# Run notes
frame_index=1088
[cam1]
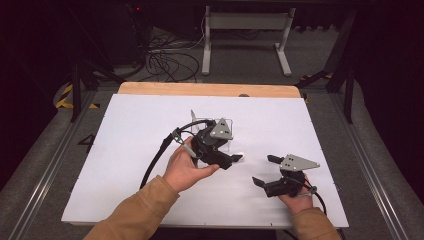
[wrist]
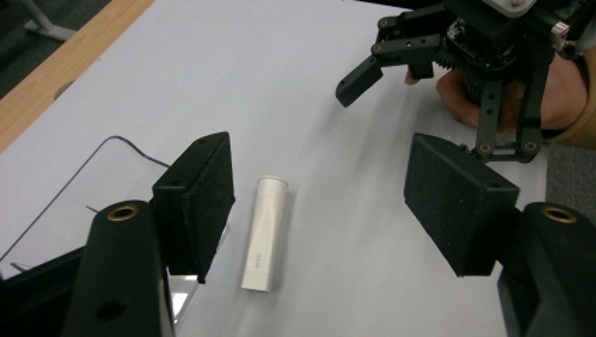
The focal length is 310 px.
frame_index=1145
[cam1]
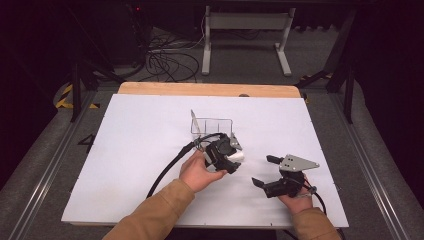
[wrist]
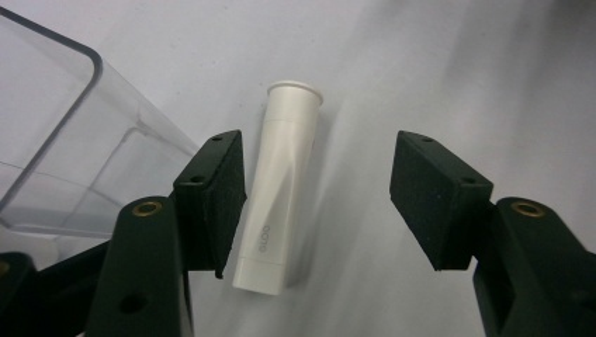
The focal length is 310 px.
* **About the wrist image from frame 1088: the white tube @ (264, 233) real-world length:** 3.4in
